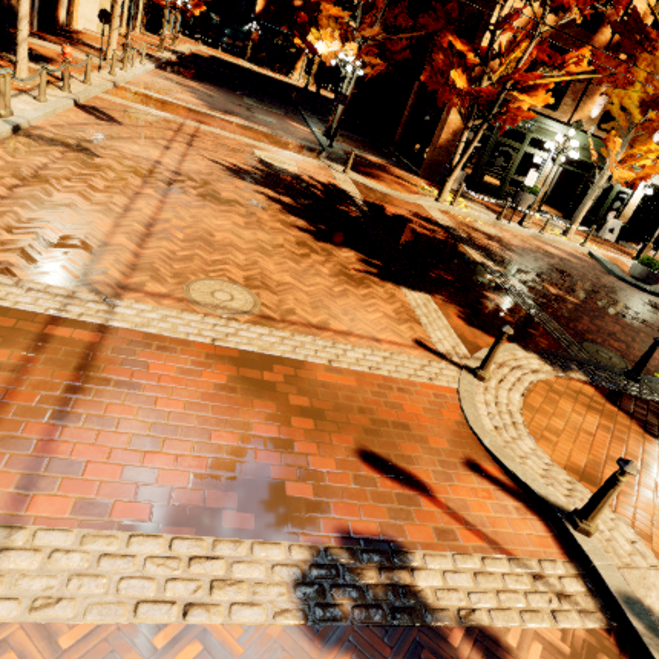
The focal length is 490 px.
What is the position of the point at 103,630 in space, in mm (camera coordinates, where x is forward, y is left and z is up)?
(2909, 1306, -1744)

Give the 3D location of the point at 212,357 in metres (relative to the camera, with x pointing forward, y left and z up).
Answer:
(5.46, 1.29, -0.31)

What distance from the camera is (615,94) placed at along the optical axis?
1717 cm

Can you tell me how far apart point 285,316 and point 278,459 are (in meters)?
2.72

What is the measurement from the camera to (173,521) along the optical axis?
11.9 feet

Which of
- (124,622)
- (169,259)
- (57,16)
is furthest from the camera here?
(57,16)

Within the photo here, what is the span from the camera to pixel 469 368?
23.4 ft

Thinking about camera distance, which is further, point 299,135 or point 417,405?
point 299,135

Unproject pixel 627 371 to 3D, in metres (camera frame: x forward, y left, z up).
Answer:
(8.55, -5.29, -0.75)

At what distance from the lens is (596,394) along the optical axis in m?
7.79

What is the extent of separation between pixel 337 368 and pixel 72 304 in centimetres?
309

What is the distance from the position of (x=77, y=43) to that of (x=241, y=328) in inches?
901

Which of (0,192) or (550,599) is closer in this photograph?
(550,599)

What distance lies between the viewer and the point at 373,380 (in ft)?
20.0

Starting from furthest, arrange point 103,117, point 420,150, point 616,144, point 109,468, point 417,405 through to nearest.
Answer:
point 420,150 → point 616,144 → point 103,117 → point 417,405 → point 109,468

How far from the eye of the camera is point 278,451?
4554mm

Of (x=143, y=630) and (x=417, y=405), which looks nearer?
(x=143, y=630)

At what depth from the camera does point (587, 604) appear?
4.14 metres

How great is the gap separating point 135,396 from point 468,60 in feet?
52.1

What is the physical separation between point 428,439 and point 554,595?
1846mm

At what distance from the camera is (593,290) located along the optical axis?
46.0ft

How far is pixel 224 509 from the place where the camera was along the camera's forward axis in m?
3.84

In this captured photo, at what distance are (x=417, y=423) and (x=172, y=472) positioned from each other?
2.79 metres
